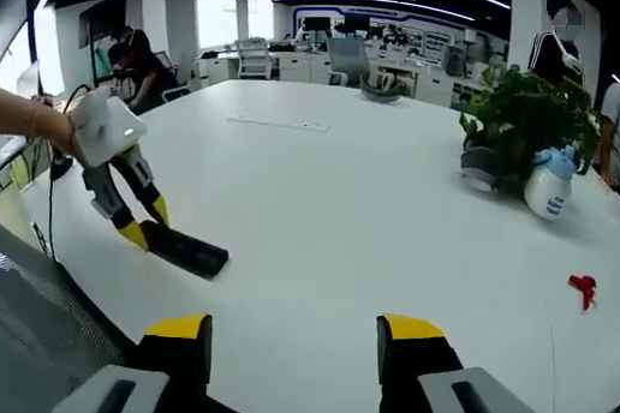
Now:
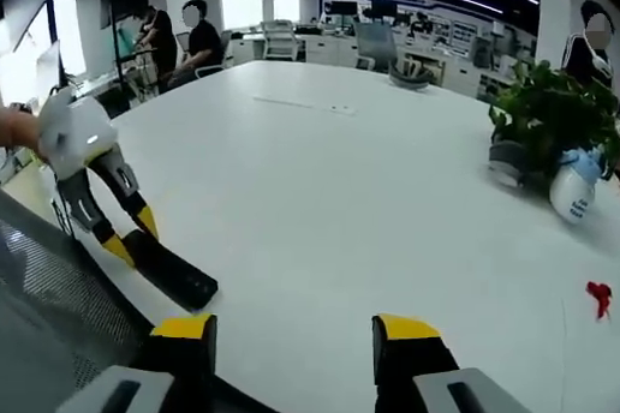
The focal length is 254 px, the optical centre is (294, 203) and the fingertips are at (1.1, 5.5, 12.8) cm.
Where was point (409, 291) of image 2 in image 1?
[393, 297]
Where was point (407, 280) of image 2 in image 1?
[390, 286]
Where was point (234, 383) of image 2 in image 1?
[222, 399]
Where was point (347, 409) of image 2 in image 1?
out of view
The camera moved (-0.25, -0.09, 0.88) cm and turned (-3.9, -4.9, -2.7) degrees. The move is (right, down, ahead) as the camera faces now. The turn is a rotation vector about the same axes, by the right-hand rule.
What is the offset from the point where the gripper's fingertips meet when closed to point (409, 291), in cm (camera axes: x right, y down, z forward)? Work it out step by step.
Match in image 1: (393, 297)
Lens distortion: too large to triangulate
Depth ≈ 23.5 cm
Right of the camera ≈ 12.0 cm
Down from the camera ≈ 9.2 cm
From the fingertips = (right, down, depth) - fingertips = (12.0, 9.2, 23.5) - (1.1, 5.5, 12.8) = (10.9, 3.7, 10.7) cm
If I closed now, would that point be between the fingertips? no
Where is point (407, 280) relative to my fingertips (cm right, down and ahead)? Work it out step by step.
Match in image 1: (390, 286)
Lens distortion: too large to triangulate
Depth ≈ 24.5 cm
Right of the camera ≈ 12.2 cm
Down from the camera ≈ 8.3 cm
From the fingertips = (right, down, depth) - fingertips = (12.2, 8.3, 24.5) - (1.1, 5.5, 12.8) = (11.1, 2.8, 11.7) cm
If I closed now, would that point be between the fingertips? no
